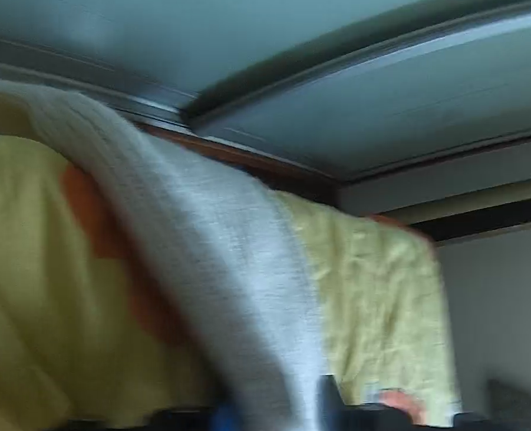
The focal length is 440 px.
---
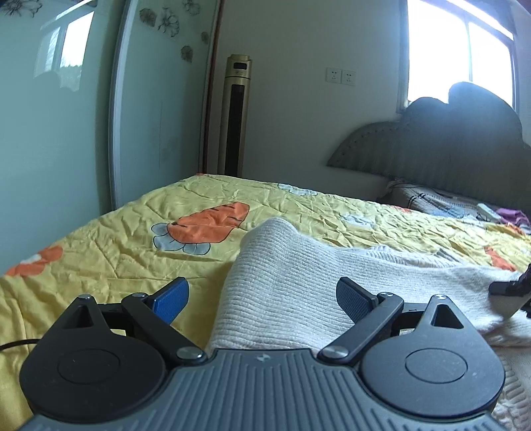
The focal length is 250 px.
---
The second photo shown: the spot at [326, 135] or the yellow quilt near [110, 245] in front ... yellow quilt near [110, 245]
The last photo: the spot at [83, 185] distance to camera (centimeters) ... 64.9
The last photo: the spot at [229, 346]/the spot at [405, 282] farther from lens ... spot at [405, 282]
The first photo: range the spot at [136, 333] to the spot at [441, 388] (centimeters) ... 54.2
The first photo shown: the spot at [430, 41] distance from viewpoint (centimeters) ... 62.1
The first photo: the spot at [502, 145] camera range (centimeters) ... 126.0
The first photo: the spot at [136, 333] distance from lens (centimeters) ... 12.9
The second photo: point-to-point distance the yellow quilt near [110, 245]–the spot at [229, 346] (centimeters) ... 22.5
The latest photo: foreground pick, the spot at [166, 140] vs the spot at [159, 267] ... spot at [159, 267]
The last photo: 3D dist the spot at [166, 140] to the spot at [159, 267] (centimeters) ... 96.6
